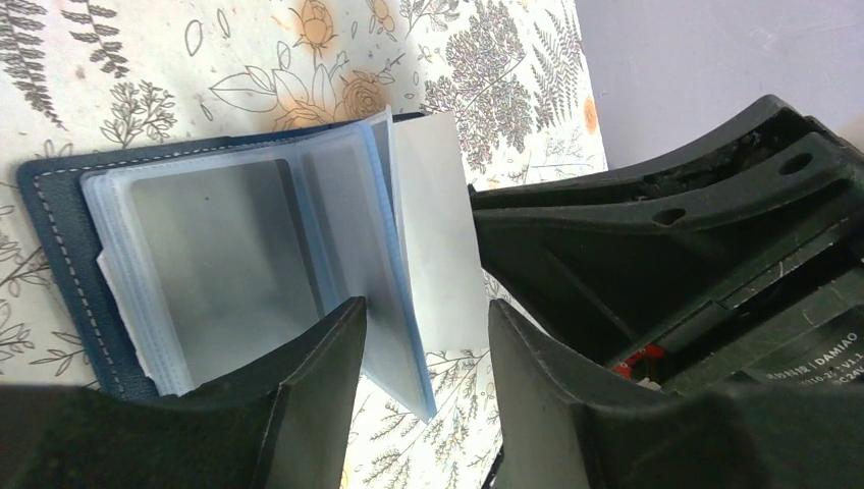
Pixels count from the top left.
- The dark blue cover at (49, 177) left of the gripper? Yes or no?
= Yes
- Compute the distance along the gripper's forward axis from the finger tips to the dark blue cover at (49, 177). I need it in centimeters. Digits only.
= 0.5
